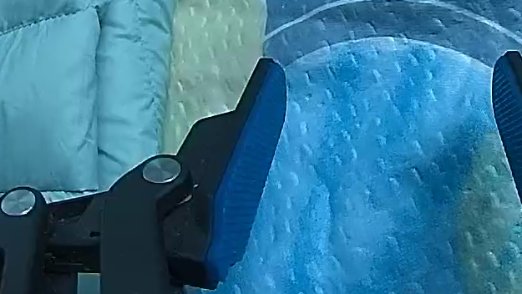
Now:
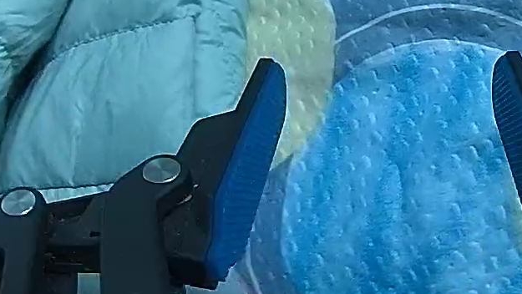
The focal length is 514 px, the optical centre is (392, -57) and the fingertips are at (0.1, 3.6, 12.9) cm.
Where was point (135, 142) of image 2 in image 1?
[30, 147]
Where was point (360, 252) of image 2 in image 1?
[281, 286]
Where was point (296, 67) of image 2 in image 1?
[221, 66]
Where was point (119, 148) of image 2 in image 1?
[14, 152]
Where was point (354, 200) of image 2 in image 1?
[277, 224]
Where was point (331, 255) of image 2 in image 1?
[250, 286]
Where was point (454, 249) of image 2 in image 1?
[390, 290]
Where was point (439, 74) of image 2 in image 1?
[381, 79]
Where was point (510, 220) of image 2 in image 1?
[458, 259]
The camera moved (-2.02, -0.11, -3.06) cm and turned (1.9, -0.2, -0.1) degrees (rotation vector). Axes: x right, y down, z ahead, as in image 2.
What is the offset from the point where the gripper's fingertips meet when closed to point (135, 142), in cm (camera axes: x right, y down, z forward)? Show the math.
In image 1: (30, 147)
Lens distortion: too large to triangulate
Depth by eye ~ 14.1 cm
Right of the camera ~ -8.2 cm
Down from the camera ~ 6.4 cm
Offset = (right, down, depth) - fingertips = (-8.2, 6.4, 14.1) - (0.1, 3.6, 12.9) = (-8.3, 2.8, 1.2) cm
Would closing now pinch that exact spot? no
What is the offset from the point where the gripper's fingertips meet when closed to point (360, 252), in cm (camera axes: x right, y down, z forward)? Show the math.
In image 1: (281, 286)
Lens distortion: too large to triangulate
Depth by eye ~ 14.5 cm
Right of the camera ~ -1.0 cm
Down from the camera ~ 10.0 cm
Offset = (right, down, depth) - fingertips = (-1.0, 10.0, 14.5) - (0.1, 3.6, 12.9) = (-1.1, 6.4, 1.6) cm
Would closing now pinch that exact spot? no
